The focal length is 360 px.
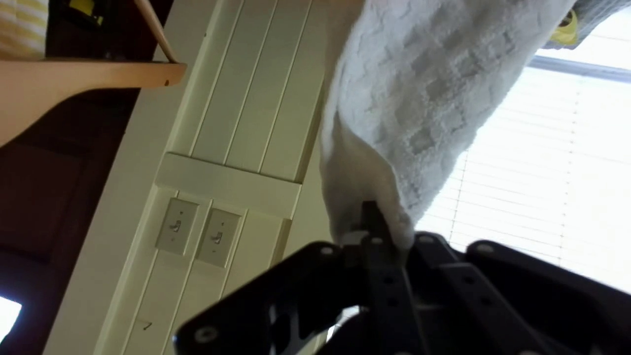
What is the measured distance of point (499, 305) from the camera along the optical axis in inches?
3.44

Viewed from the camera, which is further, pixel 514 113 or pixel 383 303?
pixel 514 113

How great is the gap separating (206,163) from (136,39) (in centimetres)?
33.6

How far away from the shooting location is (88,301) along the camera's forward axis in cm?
70.9

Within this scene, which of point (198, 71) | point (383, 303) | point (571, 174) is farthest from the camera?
point (198, 71)

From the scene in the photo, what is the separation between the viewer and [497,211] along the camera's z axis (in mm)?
673

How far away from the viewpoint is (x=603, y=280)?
24.42 inches

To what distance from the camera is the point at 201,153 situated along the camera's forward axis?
762 mm

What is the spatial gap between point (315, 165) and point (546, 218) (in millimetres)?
439

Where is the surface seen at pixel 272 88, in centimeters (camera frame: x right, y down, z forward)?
(-9.8, -19.6, 77.9)

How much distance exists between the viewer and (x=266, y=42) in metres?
0.804

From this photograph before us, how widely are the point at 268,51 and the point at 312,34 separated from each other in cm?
10.4

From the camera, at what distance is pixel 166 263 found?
71.7cm

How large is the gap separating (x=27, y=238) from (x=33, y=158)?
18.5 centimetres

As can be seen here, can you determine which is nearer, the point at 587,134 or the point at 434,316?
the point at 434,316

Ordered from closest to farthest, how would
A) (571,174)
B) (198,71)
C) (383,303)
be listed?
1. (383,303)
2. (571,174)
3. (198,71)

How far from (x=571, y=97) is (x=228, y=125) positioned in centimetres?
69.0

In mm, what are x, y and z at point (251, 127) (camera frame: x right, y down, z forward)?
(-142, -110, 765)

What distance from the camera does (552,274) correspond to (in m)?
0.106

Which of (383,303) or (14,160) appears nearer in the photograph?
(383,303)

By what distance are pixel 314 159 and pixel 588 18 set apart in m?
0.511

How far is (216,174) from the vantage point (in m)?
0.743

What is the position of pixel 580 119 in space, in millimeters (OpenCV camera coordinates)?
(505, -116, 697)
